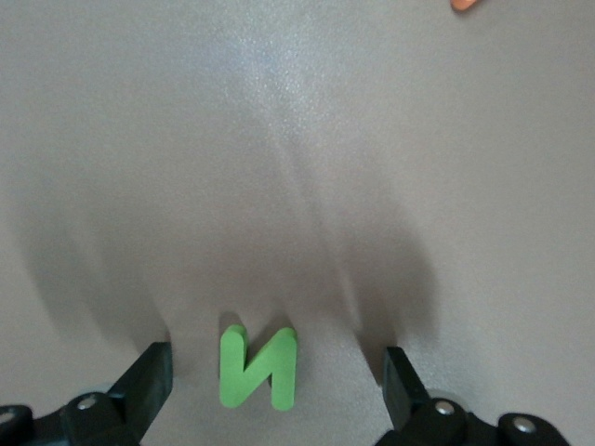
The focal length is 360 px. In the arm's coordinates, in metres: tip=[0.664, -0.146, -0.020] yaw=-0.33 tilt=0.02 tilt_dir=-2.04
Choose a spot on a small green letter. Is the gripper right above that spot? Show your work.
Small green letter: pixel (275, 360)
Spot straight below the gripper: (277, 363)
Offset right in the image ~ 0.001 m
Offset up in the image ~ 0.013 m
Image right, in the arm's axes = (cos(yaw), sin(yaw)) = (cos(-0.33), sin(-0.33)) = (0.946, -0.324)
Image up, in the arm's axes = (-sin(yaw), cos(yaw)) = (0.324, 0.946)
Move = offset right * image right + offset up * image up = 0.001 * (0.946, -0.324) + 0.013 * (0.324, 0.946) = (0.005, 0.012) m
New position = tip + move = (0.664, -0.146) + (0.005, 0.012) = (0.669, -0.134) m
Length of the move = sqrt(0.005**2 + 0.012**2) = 0.013 m
Lined up (within 0.02 m)? 0.013 < 0.02, so yes
